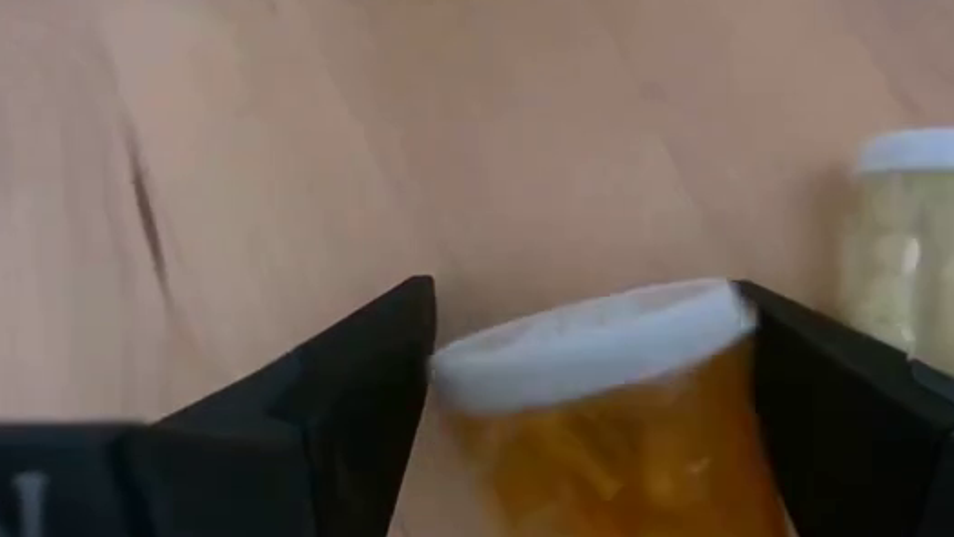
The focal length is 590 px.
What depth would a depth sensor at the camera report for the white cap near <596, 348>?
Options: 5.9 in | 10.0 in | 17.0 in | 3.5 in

3.5 in

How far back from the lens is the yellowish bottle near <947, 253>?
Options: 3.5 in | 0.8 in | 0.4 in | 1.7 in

3.5 in

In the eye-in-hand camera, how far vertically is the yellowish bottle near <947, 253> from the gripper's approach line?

0.7 in up

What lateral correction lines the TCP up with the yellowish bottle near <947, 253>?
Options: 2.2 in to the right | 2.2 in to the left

2.2 in to the right

